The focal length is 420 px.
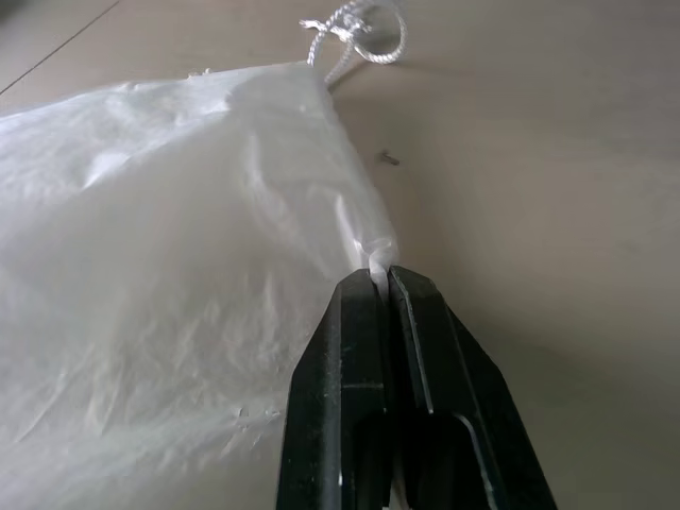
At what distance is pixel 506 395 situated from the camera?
0.063 metres

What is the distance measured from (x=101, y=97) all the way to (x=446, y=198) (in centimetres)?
15.2

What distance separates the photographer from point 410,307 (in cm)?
7.8

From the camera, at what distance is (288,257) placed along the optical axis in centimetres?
10.8

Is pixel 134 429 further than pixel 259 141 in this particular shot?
No

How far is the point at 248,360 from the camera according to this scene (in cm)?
9.3

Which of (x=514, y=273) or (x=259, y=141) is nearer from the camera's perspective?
(x=514, y=273)

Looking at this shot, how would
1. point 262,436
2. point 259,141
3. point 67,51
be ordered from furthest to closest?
point 67,51 > point 259,141 > point 262,436

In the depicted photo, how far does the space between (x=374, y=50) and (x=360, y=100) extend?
0.029 meters

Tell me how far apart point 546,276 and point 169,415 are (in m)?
0.091

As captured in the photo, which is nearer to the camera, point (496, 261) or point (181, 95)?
point (496, 261)

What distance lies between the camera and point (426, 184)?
0.115 metres

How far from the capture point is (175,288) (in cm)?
10.4

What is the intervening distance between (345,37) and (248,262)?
0.339 ft

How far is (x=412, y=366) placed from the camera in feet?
0.215

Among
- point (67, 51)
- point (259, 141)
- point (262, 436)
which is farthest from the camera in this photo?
point (67, 51)

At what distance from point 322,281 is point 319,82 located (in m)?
0.083

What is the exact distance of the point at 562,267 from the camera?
10.2 centimetres

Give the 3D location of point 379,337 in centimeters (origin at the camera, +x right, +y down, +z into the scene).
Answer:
(0.6, 1.3, 7.1)

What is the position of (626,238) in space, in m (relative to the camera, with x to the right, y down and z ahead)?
(0.070, -0.005, 0.103)

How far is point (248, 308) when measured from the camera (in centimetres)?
10.0

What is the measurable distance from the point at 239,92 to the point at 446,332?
0.394 feet

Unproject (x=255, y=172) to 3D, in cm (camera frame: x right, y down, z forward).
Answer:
(-2.5, -2.5, 12.4)
